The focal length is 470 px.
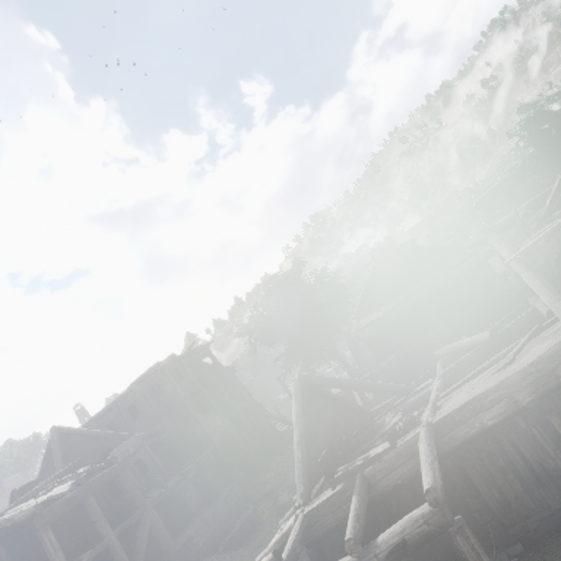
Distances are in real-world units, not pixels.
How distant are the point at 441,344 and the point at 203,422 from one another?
16.5 m

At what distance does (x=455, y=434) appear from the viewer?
39.2 feet

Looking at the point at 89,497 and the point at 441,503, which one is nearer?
the point at 441,503

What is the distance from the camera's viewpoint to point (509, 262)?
13583mm

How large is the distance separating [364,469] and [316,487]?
2986 mm

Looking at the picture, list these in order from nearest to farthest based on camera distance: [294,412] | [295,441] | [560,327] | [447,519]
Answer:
1. [447,519]
2. [560,327]
3. [295,441]
4. [294,412]

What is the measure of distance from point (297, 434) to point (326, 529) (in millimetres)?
3540

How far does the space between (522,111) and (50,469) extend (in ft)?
125

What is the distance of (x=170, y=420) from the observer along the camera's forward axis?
3292 centimetres

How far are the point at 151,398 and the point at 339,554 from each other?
22.5 m

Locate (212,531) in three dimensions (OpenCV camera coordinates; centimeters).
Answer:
(-320, 1204, 2426)

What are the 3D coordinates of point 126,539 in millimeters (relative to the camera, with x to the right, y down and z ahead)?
(-7186, 12109, 23875)

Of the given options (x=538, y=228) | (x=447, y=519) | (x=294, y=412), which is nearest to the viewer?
(x=447, y=519)

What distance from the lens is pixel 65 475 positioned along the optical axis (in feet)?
77.6

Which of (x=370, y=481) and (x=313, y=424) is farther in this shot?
(x=313, y=424)

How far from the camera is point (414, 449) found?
12442mm

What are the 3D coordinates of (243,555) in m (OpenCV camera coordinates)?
(-1.54, 11.96, 21.94)

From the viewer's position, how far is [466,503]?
11928 mm

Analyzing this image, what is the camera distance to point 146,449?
2853cm

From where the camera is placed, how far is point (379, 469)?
12.9m

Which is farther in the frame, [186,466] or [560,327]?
[186,466]

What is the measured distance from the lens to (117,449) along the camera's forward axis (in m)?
27.0

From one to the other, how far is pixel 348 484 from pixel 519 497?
14.1ft
